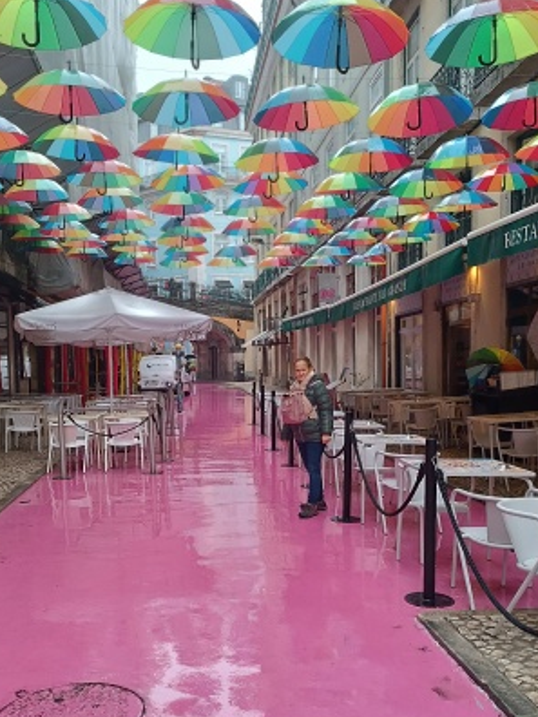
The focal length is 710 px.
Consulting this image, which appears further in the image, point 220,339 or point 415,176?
point 220,339

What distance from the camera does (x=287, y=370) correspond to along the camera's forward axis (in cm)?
4329

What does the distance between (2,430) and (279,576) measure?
11.3 meters

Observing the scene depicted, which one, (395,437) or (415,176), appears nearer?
(395,437)

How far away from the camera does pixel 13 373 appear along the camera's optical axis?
2204 cm

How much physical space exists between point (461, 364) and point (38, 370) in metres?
16.6

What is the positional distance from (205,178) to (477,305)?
6.47 m

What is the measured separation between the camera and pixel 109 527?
7.66 metres

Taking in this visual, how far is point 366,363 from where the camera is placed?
86.0 ft

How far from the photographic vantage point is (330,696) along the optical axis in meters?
3.68

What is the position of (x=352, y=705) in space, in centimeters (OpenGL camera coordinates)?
(43, -180, -357)

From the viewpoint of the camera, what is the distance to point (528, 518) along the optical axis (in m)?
4.28

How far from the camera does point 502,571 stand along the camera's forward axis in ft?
18.2

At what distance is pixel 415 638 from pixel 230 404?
2599 cm

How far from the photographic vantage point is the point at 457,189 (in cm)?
1307

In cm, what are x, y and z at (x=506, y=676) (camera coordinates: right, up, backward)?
(131, -176, -385)

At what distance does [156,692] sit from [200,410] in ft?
77.5

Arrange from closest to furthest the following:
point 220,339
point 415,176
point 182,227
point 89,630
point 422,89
point 89,630
point 422,89
point 415,176
point 182,227
point 220,339

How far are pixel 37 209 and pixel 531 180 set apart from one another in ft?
37.7

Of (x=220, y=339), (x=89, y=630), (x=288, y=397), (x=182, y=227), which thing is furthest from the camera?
(x=220, y=339)

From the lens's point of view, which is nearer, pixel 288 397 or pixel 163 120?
pixel 288 397

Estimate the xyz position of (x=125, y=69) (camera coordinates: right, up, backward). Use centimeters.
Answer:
(-682, 1361, -3459)

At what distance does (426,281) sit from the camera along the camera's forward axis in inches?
514
